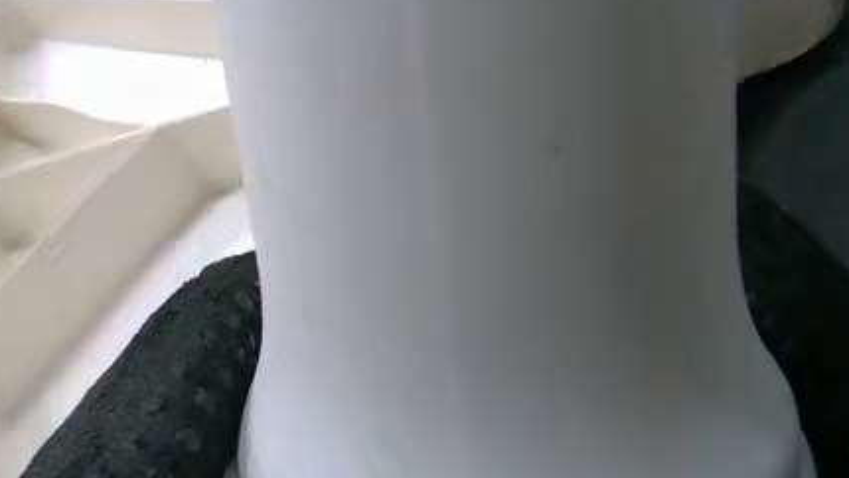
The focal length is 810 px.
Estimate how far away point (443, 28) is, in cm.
5.3
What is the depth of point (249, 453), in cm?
6.3
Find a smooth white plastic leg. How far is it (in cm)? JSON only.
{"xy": [528, 467], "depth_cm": 5.4}
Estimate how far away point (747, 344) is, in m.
0.060
